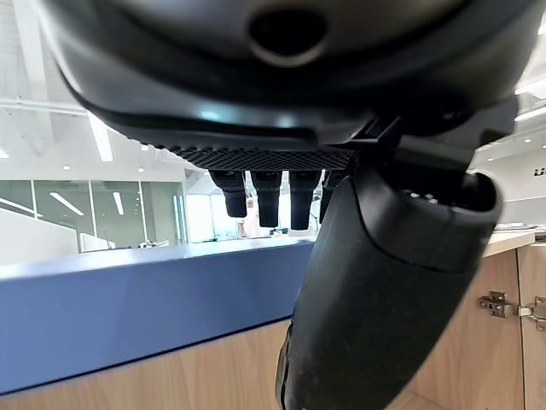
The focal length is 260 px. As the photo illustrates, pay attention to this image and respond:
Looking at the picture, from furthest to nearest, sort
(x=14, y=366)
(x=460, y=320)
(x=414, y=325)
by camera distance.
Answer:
1. (x=460, y=320)
2. (x=14, y=366)
3. (x=414, y=325)

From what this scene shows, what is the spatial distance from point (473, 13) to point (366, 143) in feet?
0.10

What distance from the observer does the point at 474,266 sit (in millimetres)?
61

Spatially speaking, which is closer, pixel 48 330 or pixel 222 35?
pixel 222 35

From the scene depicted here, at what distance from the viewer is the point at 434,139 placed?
5.7cm

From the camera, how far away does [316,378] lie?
7.8 centimetres

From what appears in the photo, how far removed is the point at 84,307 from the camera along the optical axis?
102mm

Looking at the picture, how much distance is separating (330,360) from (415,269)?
0.119 feet

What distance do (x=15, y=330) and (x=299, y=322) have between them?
0.341 feet

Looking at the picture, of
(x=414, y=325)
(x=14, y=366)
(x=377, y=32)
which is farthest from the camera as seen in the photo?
(x=14, y=366)

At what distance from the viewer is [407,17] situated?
0.04 meters

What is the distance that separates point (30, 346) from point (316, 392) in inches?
4.10

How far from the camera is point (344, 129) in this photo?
62 millimetres

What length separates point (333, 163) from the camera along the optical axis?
84 millimetres

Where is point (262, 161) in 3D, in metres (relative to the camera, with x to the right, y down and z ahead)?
(-0.007, -0.018, 0.087)

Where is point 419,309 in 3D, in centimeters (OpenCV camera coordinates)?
(3.3, 2.3, 6.4)

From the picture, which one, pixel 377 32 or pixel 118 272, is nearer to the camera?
pixel 377 32

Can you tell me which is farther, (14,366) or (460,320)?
(460,320)

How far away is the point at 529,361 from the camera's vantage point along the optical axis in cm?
45.5

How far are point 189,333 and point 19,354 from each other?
59 millimetres

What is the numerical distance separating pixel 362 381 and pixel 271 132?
7.1cm

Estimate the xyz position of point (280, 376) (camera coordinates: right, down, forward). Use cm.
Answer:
(-0.2, 6.0, 9.6)

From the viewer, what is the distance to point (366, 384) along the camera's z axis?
0.235ft
